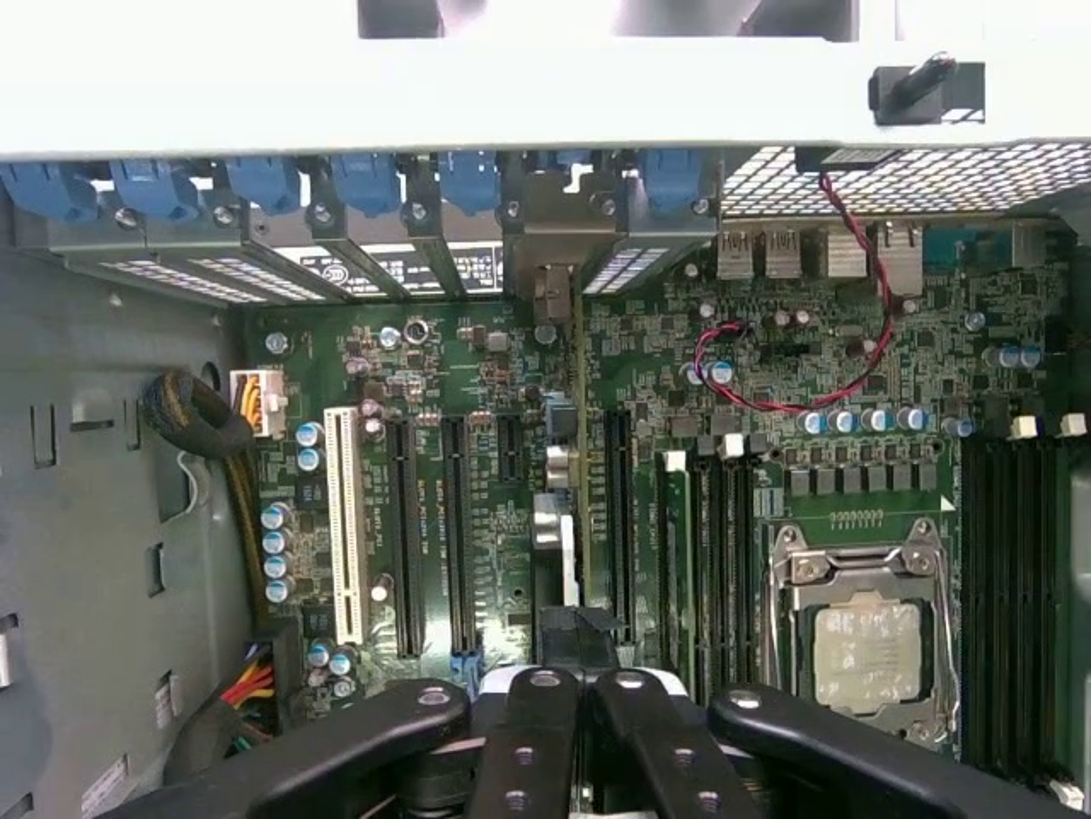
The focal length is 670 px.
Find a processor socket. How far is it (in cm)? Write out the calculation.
Position in the image: (866, 640)
Edge pixels: (765, 641), (951, 631)
Size in pixels = √((951 - 765)² + (641 - 631)²) = 186 px
Real size ≈ 7.6 cm
Depth = focal length · real size / size in pixels = 670 · 7.6 / 186 = 27.4 cm
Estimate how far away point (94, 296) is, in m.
0.168
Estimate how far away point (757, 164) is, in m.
0.166
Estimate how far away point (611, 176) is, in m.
0.144
